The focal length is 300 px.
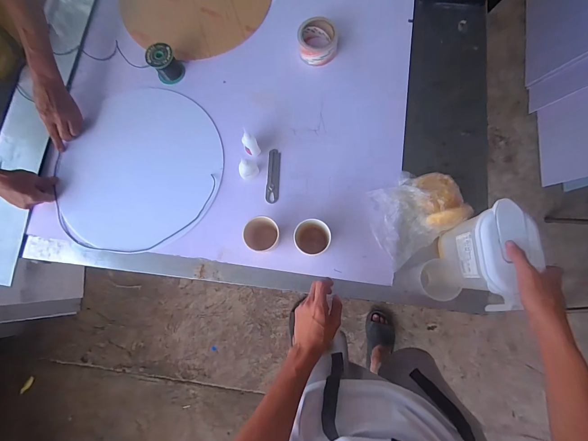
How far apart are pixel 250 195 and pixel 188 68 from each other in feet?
1.276

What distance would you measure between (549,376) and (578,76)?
5.724 ft

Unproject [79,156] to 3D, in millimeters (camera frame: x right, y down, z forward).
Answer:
(-538, -161, 744)

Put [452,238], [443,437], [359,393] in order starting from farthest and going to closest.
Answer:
[452,238]
[359,393]
[443,437]

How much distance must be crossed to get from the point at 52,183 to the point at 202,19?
0.567 metres

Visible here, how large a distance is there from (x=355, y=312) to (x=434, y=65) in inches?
39.59

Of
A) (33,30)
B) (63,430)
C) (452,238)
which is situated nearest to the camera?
(452,238)

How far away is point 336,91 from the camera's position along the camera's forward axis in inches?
29.26

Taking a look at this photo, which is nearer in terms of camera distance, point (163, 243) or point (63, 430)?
point (163, 243)

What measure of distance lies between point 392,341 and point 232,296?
748 millimetres

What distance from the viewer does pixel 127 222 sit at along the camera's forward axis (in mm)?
762

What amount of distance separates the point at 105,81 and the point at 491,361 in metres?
1.701

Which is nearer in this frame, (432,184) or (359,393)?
(359,393)

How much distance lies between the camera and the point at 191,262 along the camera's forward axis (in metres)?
0.677

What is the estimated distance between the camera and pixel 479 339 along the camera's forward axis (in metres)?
1.283

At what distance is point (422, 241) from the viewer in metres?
0.624

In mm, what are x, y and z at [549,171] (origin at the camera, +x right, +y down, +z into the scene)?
(1286, -246, 1492)

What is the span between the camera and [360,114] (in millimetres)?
721

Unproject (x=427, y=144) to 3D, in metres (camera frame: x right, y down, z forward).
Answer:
(0.335, -0.191, 0.745)

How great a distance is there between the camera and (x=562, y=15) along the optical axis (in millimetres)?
1633

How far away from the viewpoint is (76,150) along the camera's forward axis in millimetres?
741

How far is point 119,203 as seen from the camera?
0.767 meters
